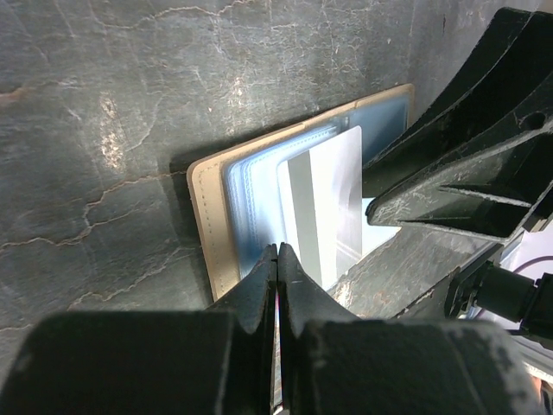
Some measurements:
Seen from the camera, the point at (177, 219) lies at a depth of 124mm.
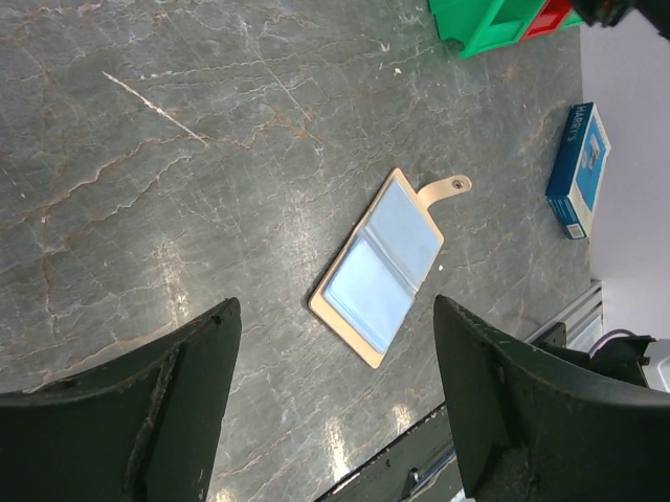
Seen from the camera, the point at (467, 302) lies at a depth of 480mm.
